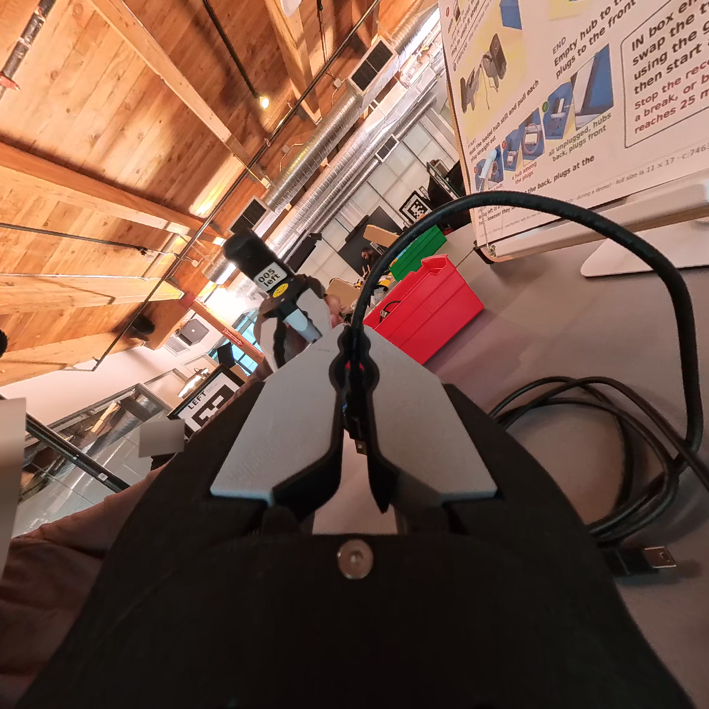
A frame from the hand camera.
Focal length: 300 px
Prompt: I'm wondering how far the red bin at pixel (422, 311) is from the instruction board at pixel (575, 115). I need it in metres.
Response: 0.28 meters

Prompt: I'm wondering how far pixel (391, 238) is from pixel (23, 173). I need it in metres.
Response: 2.64 meters

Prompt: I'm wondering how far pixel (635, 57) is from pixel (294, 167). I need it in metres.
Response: 5.01 meters

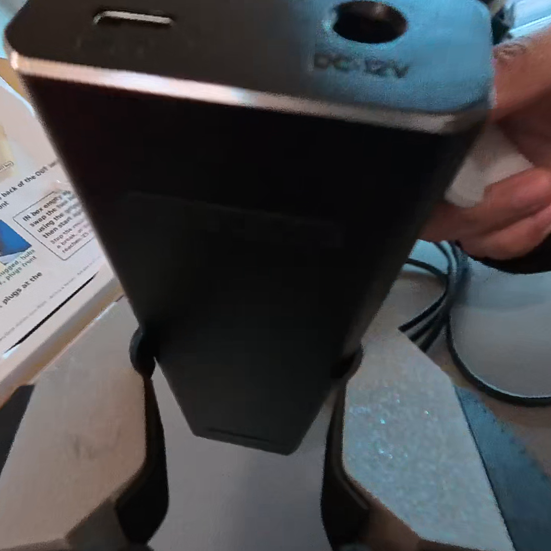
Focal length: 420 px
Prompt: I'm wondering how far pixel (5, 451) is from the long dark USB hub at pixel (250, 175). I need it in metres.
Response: 0.07 meters

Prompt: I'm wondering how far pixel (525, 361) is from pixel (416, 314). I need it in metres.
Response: 0.07 meters

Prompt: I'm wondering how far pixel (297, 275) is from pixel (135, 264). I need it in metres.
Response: 0.03 meters

